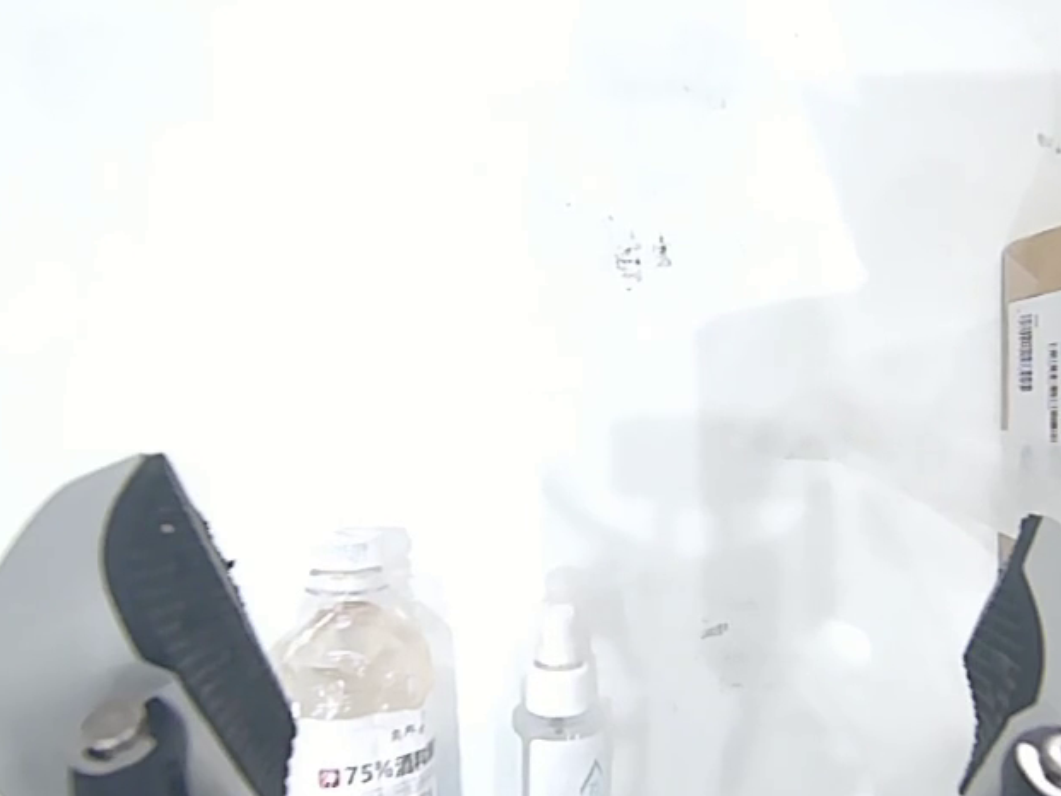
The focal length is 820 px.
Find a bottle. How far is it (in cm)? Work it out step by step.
Location: (564, 779)
Edge pixels: (520, 771), (611, 770)
Apparent size = √((611 - 520)² + (771 - 770)²) = 91 px
Real size ≈ 3.8 cm
Depth = focal length · real size / apparent size = 820 · 3.8 / 91 = 34.2 cm
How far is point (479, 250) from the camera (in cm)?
34.2
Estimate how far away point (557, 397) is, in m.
0.35
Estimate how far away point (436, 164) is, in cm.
33.7
